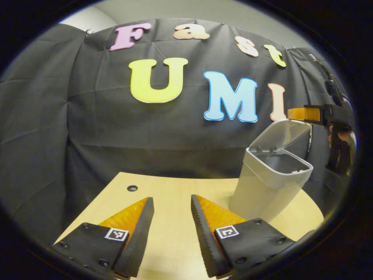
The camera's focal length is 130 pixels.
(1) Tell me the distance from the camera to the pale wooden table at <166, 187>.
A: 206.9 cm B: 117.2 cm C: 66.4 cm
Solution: C
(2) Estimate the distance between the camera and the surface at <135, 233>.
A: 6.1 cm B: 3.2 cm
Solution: A
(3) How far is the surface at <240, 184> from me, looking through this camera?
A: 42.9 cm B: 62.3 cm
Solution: A
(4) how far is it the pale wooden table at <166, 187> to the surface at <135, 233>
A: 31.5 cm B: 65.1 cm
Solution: B
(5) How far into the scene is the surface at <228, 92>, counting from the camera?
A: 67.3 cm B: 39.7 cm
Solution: A
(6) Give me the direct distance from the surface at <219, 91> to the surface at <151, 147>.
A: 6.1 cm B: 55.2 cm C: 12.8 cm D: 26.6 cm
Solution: B
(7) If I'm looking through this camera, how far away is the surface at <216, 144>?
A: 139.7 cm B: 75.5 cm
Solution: B
